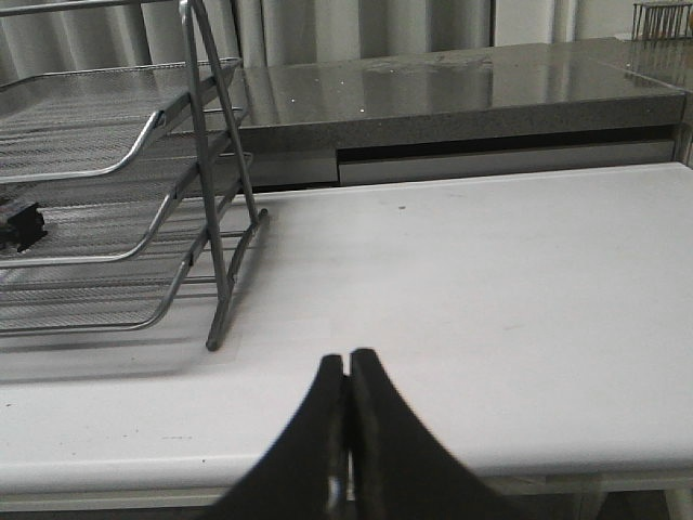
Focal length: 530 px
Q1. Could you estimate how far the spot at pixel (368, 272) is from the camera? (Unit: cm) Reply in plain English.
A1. From the viewpoint of this photo, the spot at pixel (368, 272) is 53.7 centimetres away.

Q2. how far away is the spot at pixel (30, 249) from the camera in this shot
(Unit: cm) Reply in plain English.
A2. The spot at pixel (30, 249) appears at a camera distance of 41.8 centimetres.

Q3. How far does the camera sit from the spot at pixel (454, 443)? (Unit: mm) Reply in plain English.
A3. The distance from the camera to the spot at pixel (454, 443) is 338 millimetres.

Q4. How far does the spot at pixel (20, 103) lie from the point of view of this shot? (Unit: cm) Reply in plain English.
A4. From the lens, the spot at pixel (20, 103) is about 61.4 centimetres away.

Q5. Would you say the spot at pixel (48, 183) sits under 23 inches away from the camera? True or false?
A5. True.

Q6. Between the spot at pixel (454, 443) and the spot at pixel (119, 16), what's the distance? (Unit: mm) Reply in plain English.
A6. A string stretched from the spot at pixel (454, 443) to the spot at pixel (119, 16) would measure 1241 millimetres.

